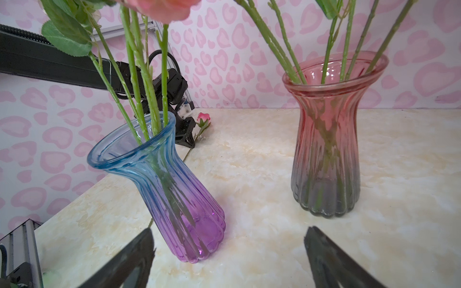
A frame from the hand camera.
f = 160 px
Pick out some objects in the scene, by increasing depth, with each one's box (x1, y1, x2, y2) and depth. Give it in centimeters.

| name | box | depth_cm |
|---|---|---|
| blue purple glass vase | [87, 112, 226, 263] | 23.0 |
| red gray glass vase | [283, 51, 388, 217] | 23.2 |

